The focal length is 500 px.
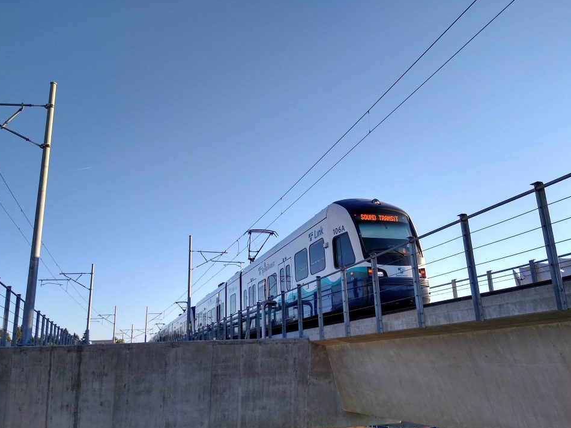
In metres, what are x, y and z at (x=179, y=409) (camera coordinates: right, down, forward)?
(-2.13, 3.94, 10.00)

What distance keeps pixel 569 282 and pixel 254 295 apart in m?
15.3

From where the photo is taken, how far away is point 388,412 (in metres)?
9.92

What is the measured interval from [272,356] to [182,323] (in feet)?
87.8

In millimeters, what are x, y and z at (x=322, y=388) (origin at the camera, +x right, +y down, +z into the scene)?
(836, 3987, 11335)

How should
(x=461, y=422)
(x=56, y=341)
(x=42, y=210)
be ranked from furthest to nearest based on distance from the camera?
(x=56, y=341)
(x=42, y=210)
(x=461, y=422)

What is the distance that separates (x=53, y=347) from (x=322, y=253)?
24.2ft

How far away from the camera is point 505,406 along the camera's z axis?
7.30 metres

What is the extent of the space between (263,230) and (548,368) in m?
19.6

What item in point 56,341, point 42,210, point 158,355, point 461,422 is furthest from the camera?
point 56,341

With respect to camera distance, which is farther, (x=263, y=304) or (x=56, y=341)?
(x=56, y=341)

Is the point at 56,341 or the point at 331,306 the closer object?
the point at 331,306

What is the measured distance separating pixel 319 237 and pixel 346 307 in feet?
15.0

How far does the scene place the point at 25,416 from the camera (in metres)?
8.99

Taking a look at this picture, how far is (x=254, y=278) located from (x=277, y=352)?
29.8 feet

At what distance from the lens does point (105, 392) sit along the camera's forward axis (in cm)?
954

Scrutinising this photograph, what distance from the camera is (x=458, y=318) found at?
23.1 feet

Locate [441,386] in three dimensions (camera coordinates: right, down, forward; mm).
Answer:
(2630, 2928, 8397)

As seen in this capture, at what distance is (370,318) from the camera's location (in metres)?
9.13

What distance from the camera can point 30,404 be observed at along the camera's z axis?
9.07m

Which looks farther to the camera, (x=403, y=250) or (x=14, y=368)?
(x=403, y=250)

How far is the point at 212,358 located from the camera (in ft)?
34.6

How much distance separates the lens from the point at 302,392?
438 inches
